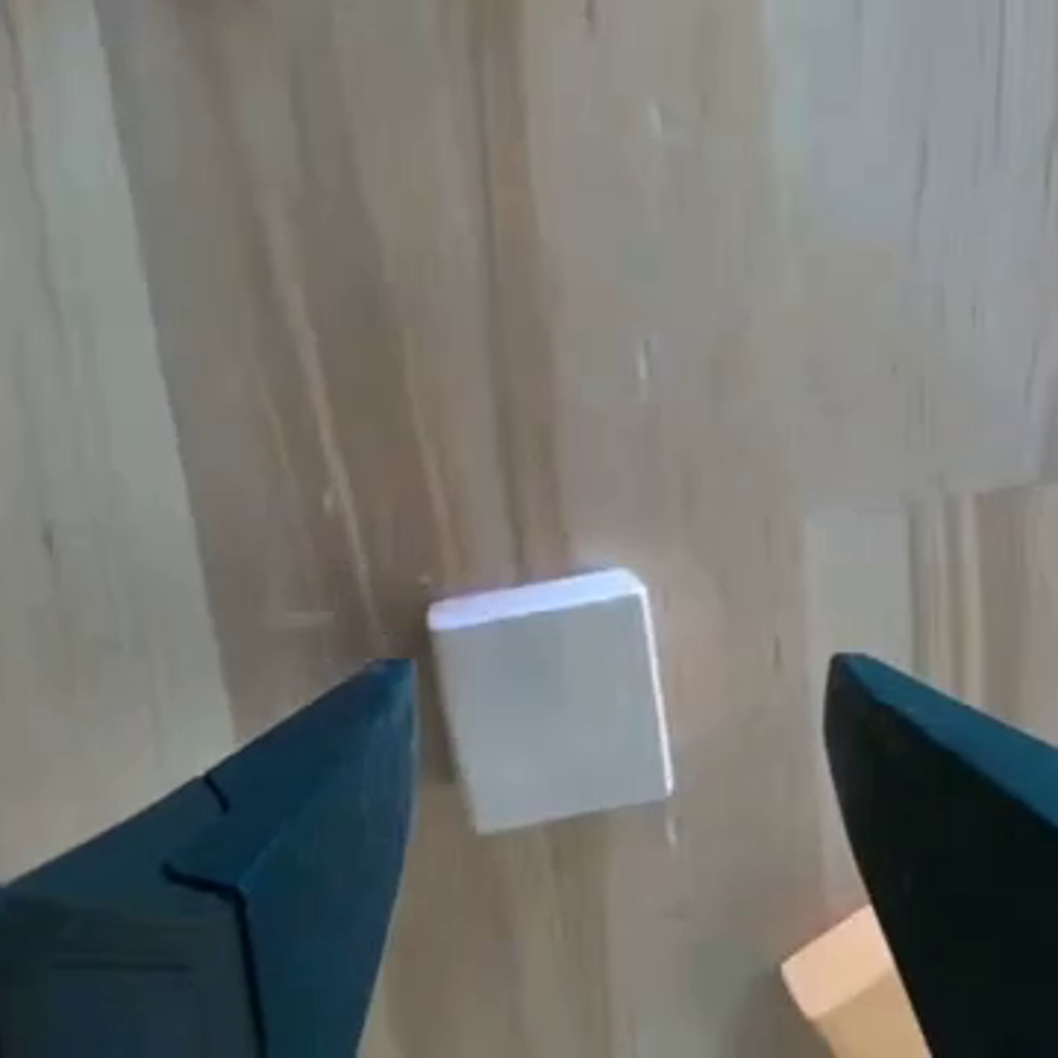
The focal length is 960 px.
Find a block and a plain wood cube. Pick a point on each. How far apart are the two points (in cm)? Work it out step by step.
Block: pixel (839, 974), depth ≈ 15.1 cm
Plain wood cube: pixel (539, 645), depth ≈ 14.1 cm
Gap in the image plane ≈ 7.2 cm
Depth gap = 15.1 − 14.1 = 1.0 cm
Distance = √(gap in the image plane² + depth gap²) = √(7.2² + 1.0²) = 7.3 cm
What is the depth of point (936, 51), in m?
0.136
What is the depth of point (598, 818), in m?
0.151
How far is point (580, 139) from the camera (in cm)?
13.2
